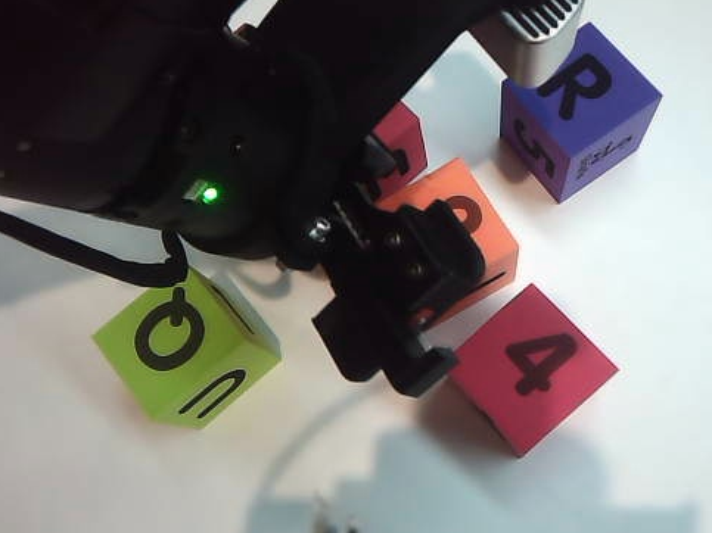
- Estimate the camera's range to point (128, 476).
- Point (128, 476) sits about 33 centimeters away.
